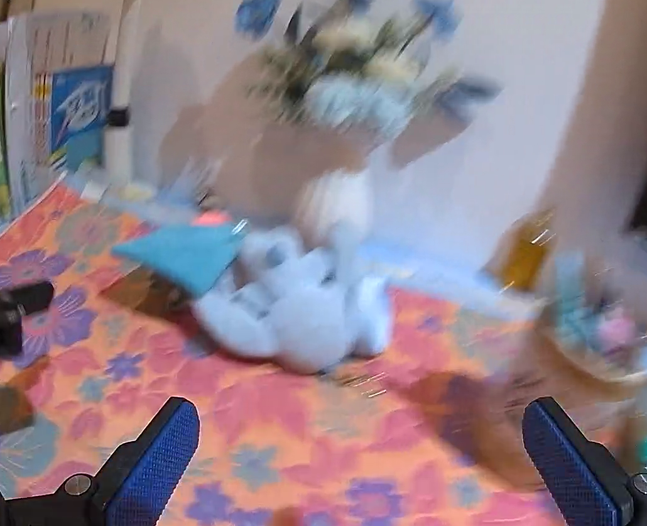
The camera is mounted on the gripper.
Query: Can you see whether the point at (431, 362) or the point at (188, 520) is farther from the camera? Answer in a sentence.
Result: My answer is the point at (431, 362).
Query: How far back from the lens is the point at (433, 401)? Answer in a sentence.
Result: It's 294mm away.
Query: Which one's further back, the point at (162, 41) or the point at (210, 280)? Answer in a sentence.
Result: I think the point at (162, 41).
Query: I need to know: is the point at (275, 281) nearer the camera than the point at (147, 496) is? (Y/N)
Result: N
